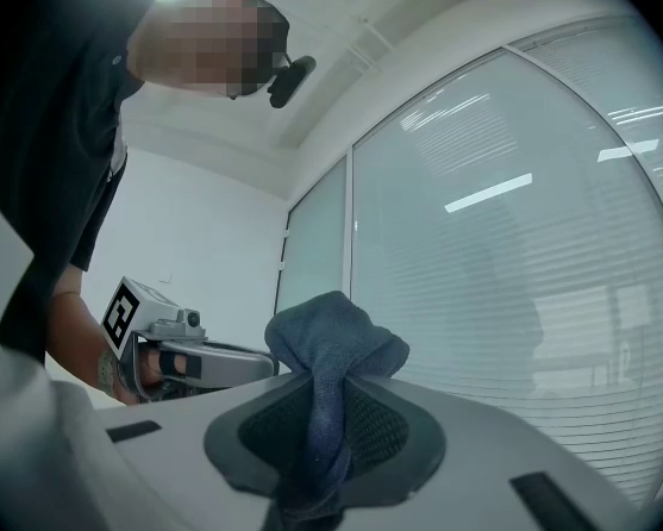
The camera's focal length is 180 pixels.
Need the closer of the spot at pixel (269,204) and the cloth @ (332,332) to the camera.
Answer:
The cloth @ (332,332), by the look of it.
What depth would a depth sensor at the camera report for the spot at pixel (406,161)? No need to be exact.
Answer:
The spot at pixel (406,161) sits about 0.7 m away.
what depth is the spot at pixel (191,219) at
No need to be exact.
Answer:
Approximately 1.2 m.
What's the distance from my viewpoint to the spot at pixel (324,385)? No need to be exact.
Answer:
It's roughly 0.1 m from the lens.
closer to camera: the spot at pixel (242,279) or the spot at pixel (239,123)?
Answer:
It's the spot at pixel (242,279).
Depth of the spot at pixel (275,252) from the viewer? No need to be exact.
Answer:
Depth: 1.6 m.
